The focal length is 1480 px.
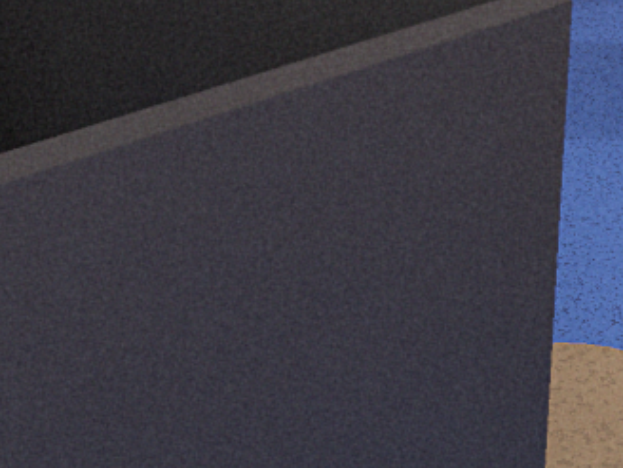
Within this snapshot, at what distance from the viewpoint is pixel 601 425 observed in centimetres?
42.6

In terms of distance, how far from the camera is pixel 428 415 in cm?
29.0

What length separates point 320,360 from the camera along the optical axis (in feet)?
0.872

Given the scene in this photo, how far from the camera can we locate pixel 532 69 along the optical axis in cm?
26.6

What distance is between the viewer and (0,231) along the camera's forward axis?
8.49 inches
